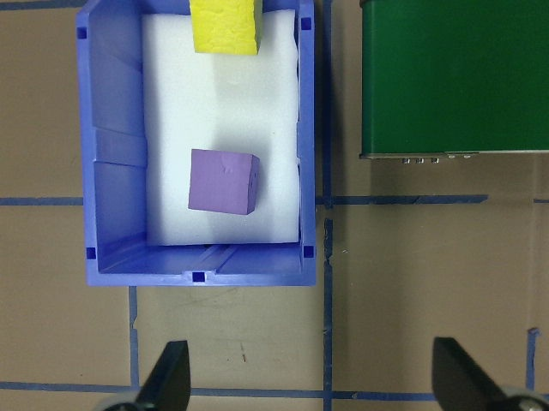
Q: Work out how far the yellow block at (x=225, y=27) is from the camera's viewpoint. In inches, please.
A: ~14.7 inches.
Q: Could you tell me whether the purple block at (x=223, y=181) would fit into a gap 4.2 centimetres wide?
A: No.
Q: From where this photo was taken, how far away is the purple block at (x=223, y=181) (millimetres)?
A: ~391 millimetres.
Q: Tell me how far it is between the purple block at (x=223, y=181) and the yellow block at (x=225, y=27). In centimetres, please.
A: ~14.4 centimetres.
